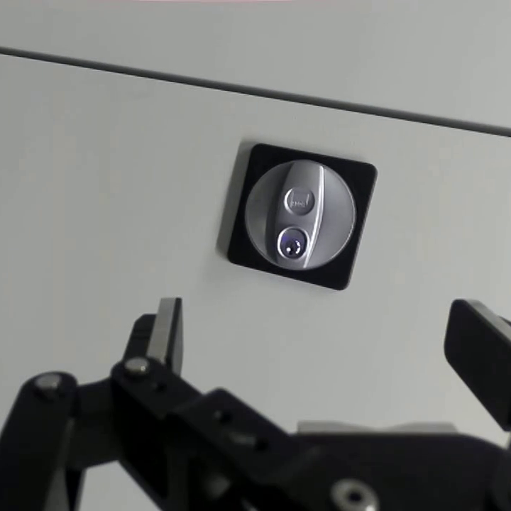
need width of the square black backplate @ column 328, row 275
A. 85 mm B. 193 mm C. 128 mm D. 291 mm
A. 85 mm
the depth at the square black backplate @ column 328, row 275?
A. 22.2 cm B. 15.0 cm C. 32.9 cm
C. 32.9 cm
